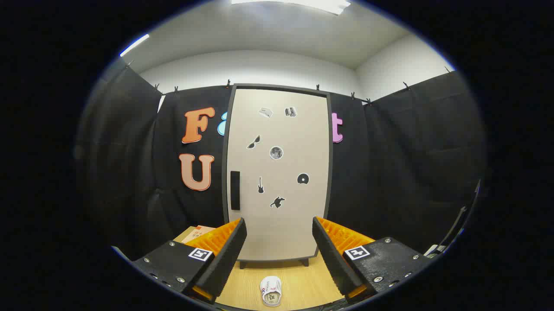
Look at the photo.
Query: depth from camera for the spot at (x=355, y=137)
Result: 115.2 cm.
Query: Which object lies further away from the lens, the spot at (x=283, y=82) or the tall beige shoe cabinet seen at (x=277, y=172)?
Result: The spot at (x=283, y=82).
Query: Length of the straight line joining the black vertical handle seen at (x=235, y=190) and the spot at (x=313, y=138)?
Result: 31.2 cm.
